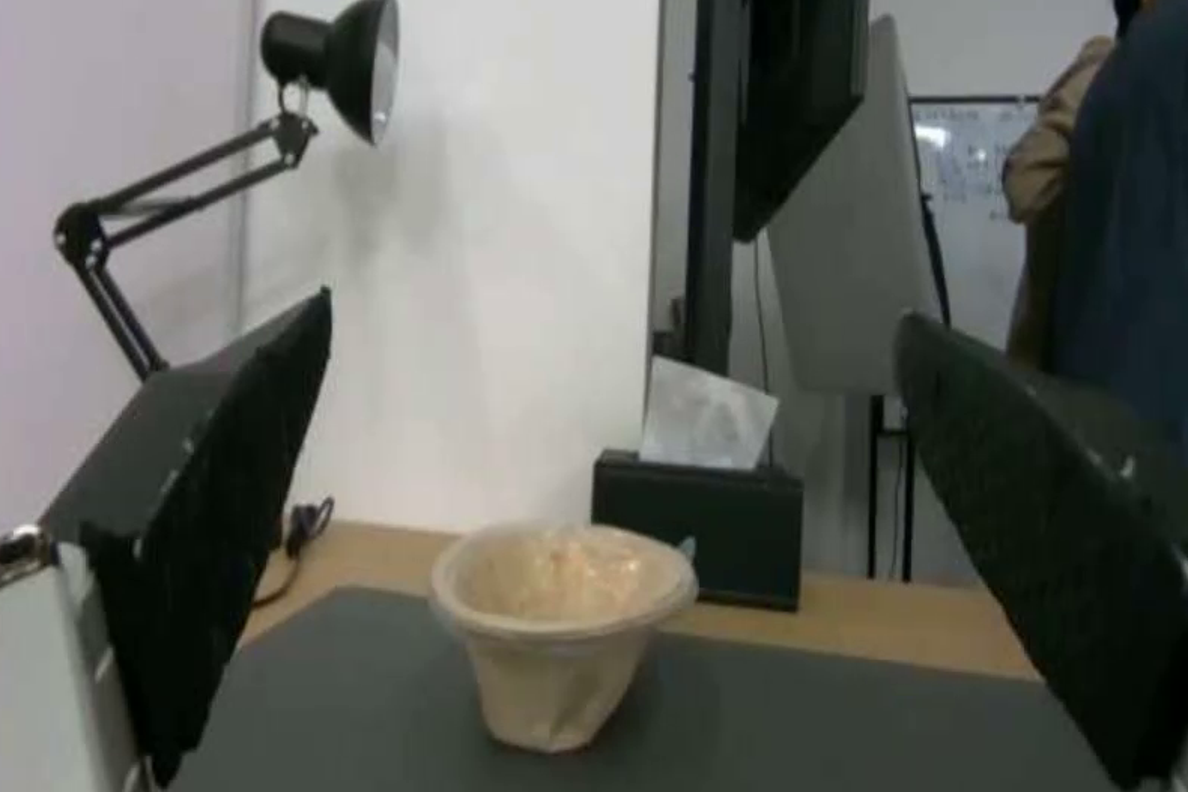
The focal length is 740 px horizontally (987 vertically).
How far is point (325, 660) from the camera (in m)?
0.500
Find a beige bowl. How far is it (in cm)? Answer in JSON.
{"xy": [567, 675], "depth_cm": 38.1}
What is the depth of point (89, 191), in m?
0.970
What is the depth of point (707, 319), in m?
1.024
